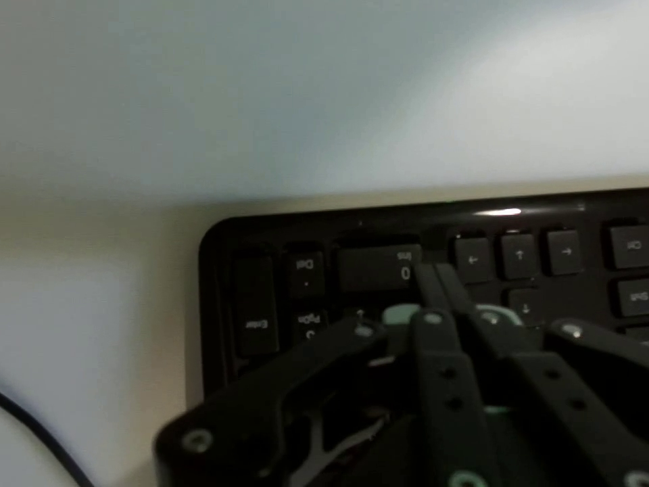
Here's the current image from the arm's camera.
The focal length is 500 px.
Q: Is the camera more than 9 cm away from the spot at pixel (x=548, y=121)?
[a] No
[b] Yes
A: b
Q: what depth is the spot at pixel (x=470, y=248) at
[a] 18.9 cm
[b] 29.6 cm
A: a
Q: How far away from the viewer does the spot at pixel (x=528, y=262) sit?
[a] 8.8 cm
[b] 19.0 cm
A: b
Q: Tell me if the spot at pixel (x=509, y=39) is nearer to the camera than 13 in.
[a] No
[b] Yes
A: b
